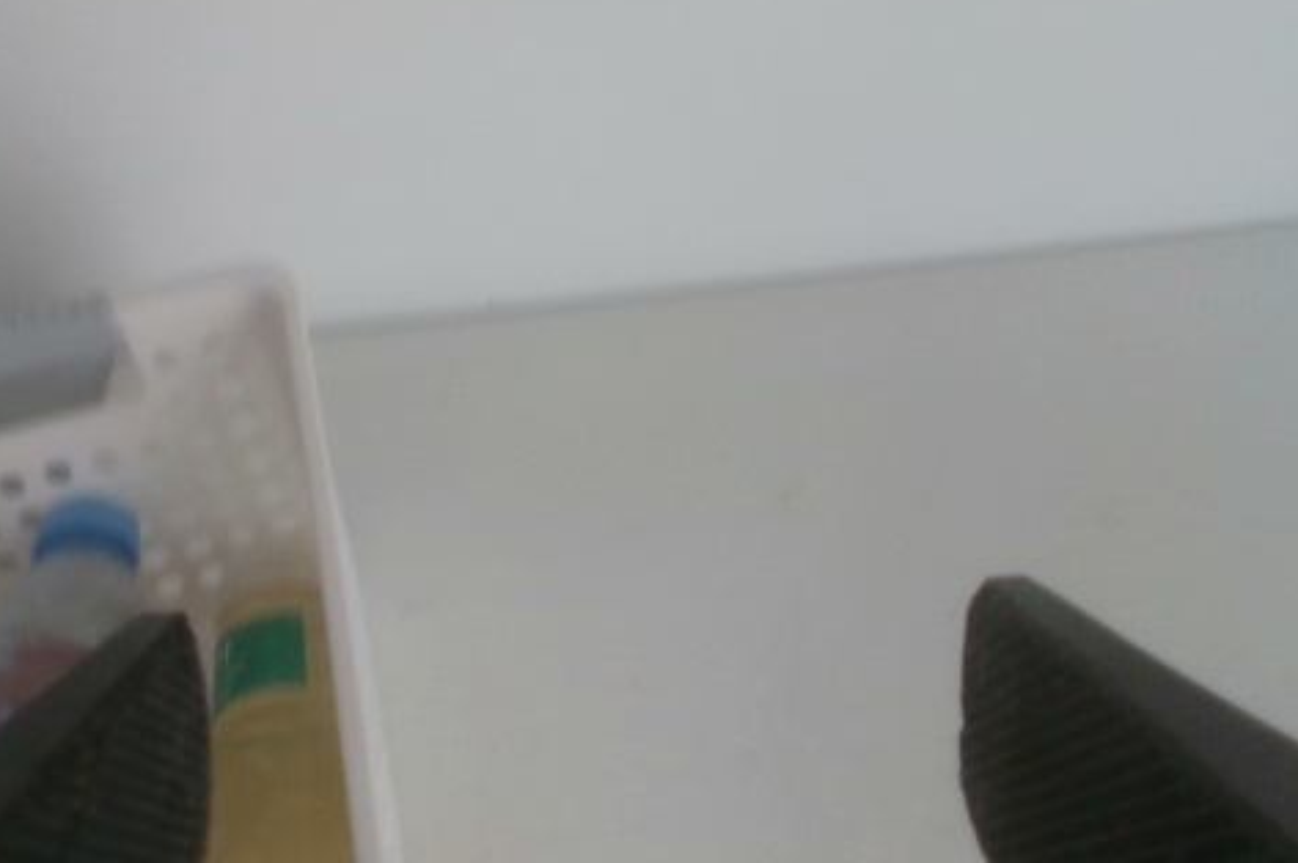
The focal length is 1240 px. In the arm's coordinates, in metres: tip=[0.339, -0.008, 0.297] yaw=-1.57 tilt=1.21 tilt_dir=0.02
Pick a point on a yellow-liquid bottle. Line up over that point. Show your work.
Yellow-liquid bottle: at (279, 817)
Going straight down, the gripper lands: below the picture
Gap right in the picture ≈ -0.106 m
Gap up in the picture ≈ 0.111 m
Picture right, in the arm's axes = (cos(yaw), sin(yaw)) = (cos(-1.57), sin(-1.57)) = (0.001, -1.000)
Picture up, in the arm's axes = (-sin(yaw), cos(yaw)) = (1.000, 0.001)
Move = gap right × picture right + gap up × picture up = -0.106 × (0.001, -1.000) + 0.111 × (1.000, 0.001) = (0.111, 0.106) m
New position = tip + move = (0.339, -0.008) + (0.111, 0.106) = (0.450, 0.098) m
Distance to move = √(0.111² + 0.106²) = 0.153 m
Lined up to begin with (within 0.02 m)? 0.153 ≥ 0.02, so no
